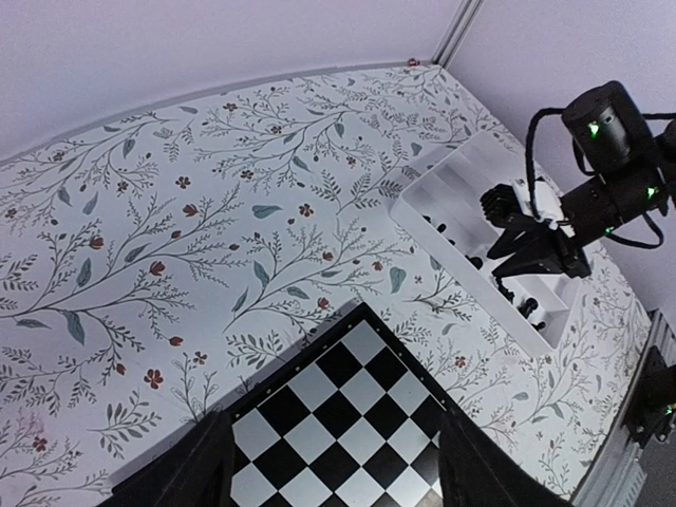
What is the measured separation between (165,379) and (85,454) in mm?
102

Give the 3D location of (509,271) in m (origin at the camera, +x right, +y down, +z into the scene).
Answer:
(0.188, 0.025, 0.356)

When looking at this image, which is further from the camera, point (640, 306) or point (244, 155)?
point (640, 306)

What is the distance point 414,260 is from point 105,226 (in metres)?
0.34

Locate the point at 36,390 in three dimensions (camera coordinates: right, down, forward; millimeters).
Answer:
(-261, 124, 223)

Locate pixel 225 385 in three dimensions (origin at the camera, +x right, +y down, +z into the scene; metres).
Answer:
(-0.093, 0.116, 0.283)

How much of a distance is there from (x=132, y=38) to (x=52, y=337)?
1.136ft

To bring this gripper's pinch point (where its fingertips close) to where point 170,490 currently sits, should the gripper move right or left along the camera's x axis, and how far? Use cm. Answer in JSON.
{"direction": "left", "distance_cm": 3.3}

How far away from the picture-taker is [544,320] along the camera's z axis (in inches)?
16.13

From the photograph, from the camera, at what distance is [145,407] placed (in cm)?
25.2

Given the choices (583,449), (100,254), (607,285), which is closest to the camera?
(100,254)

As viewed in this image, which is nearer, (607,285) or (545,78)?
(607,285)

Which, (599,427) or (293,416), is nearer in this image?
(293,416)

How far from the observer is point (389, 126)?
1.715 feet

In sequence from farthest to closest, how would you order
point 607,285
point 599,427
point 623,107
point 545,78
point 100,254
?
point 545,78 → point 607,285 → point 599,427 → point 100,254 → point 623,107

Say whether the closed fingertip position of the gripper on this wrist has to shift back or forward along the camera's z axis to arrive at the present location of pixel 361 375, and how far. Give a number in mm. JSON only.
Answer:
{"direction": "forward", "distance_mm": 211}

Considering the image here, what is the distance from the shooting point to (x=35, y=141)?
1.133 feet

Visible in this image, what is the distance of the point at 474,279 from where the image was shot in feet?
1.27

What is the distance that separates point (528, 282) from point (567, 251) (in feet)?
0.47

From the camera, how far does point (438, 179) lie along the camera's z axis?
44.8 centimetres

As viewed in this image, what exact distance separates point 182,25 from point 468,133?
0.48 metres

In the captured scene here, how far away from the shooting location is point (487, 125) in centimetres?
62.3

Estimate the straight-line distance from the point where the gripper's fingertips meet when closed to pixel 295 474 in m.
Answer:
0.20

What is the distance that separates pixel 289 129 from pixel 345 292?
0.23 meters

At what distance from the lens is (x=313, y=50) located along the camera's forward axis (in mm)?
536

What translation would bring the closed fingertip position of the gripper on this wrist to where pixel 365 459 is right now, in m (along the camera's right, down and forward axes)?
(0.026, 0.125, 0.172)

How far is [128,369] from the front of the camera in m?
0.26
